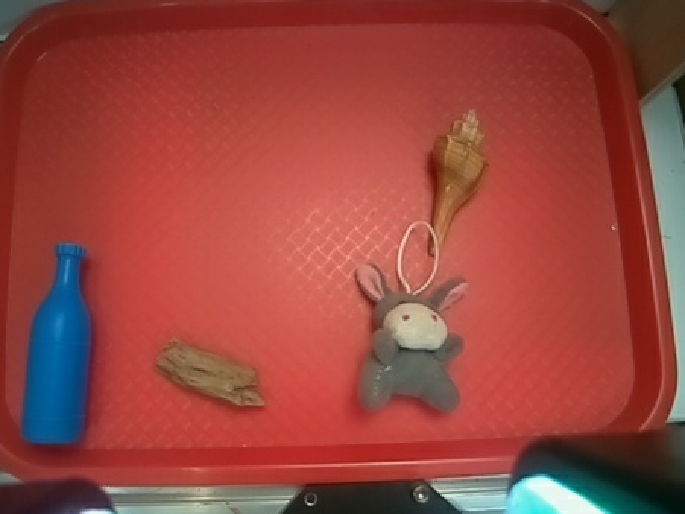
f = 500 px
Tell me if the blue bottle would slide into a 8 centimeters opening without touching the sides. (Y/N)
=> Y
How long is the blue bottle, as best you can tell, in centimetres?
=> 11.4
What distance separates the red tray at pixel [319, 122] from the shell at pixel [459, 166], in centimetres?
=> 9.3
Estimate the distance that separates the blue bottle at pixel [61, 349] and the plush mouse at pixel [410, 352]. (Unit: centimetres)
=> 19.5
